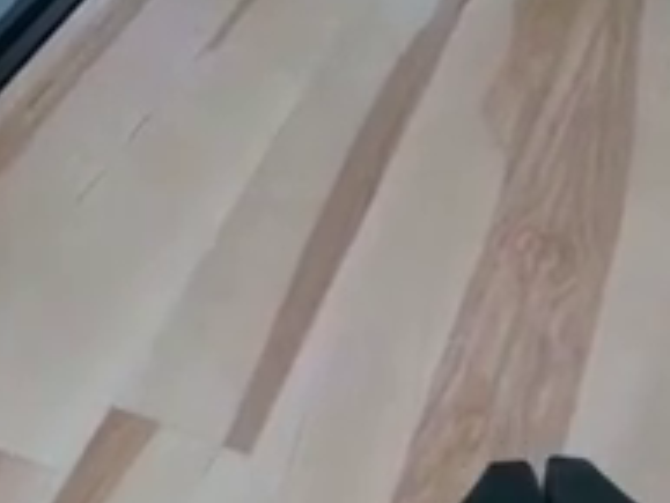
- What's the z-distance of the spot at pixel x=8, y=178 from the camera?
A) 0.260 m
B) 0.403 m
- B
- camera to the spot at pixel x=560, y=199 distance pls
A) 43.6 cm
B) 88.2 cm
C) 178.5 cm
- A
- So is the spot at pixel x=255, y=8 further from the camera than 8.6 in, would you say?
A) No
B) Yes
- B
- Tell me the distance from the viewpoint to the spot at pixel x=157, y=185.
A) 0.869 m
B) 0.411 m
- B
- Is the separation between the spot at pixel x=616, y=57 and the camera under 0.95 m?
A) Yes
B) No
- A
